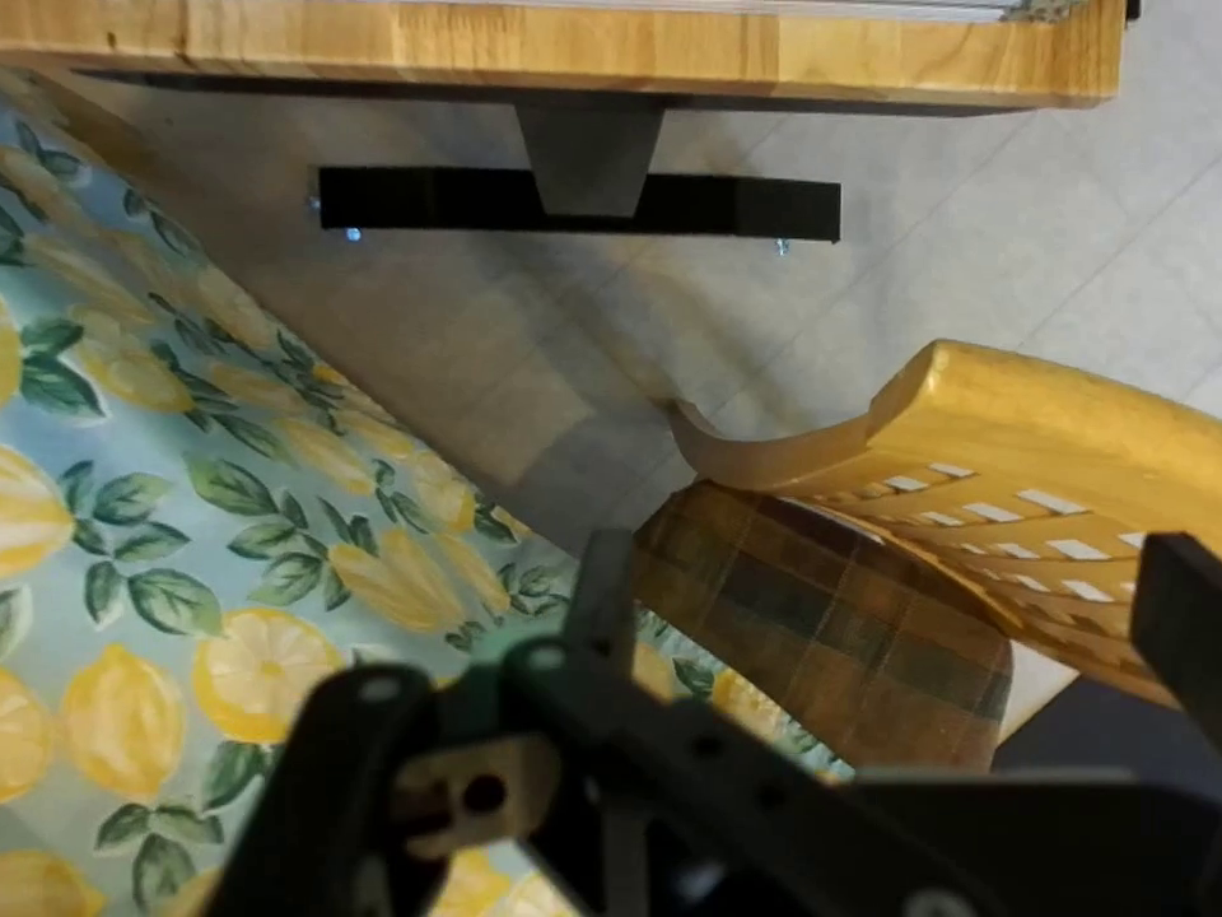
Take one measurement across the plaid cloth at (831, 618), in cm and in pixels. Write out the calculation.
Physical size ≈ 40.0 cm
Endpoints: (673, 495), (994, 745)
Size in the image = √((994 - 673)² + (745 - 495)²) = 407 px
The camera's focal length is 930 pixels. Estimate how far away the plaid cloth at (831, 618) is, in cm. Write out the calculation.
Depth = focal length · physical size / size in the image = 930 · 40.0 / 407 = 91.4 cm
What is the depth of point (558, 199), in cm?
91.0
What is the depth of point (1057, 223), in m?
1.343
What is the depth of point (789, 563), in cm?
85.1
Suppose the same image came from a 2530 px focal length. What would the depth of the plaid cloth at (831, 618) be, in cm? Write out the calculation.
Depth = focal length · physical size / size in the image = 2530 · 40.0 / 407 = 248.6 cm
